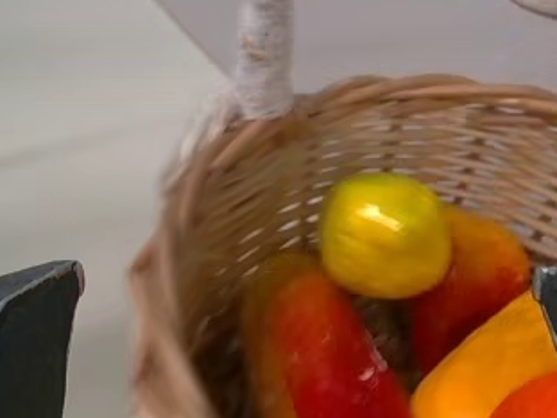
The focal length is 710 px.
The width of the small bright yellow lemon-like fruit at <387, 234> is 4.7 centimetres.
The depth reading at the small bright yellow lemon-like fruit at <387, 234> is 24.9 centimetres.
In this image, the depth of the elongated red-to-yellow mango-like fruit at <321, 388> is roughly 21.7 centimetres.
